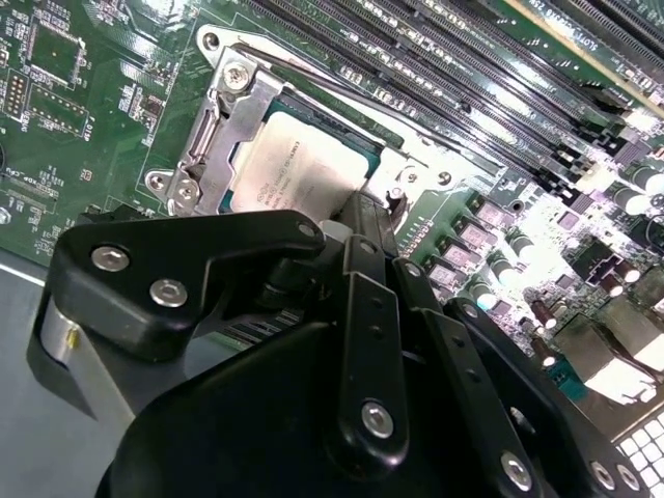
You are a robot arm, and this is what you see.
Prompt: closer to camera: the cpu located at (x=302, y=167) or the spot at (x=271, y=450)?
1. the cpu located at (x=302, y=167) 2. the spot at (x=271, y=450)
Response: 2

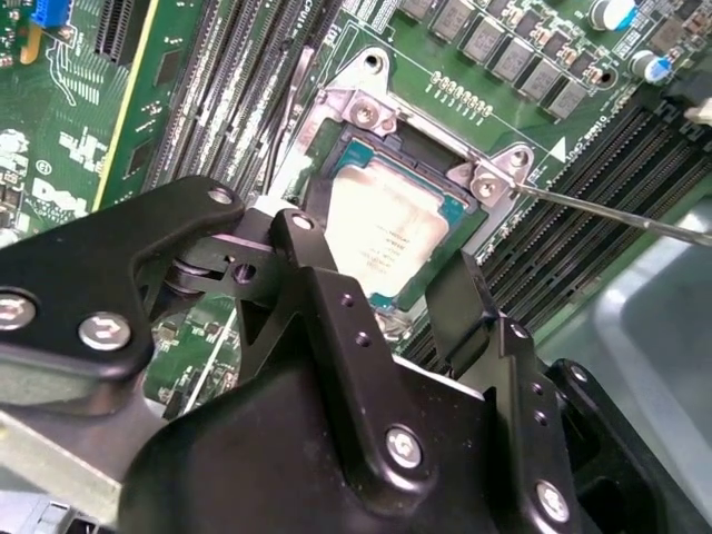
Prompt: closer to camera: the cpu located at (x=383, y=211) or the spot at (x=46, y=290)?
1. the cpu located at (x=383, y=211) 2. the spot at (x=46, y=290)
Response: 2

